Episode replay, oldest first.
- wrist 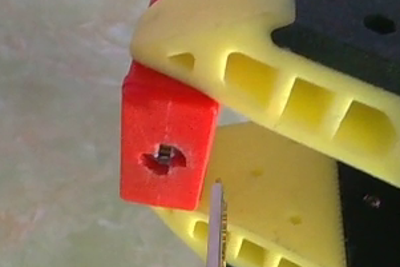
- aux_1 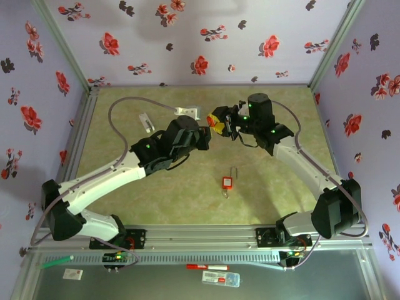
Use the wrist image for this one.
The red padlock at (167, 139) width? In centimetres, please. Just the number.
2.0
